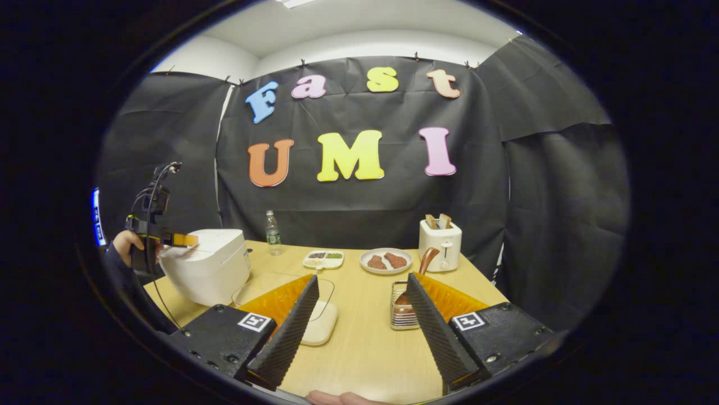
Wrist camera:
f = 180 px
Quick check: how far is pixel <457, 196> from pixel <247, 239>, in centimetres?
127.3
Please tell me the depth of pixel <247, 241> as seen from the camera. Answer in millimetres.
913
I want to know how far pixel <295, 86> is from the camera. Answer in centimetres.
86.6
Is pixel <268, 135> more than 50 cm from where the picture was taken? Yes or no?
yes
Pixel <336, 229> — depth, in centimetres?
92.4
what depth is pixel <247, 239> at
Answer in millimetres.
980
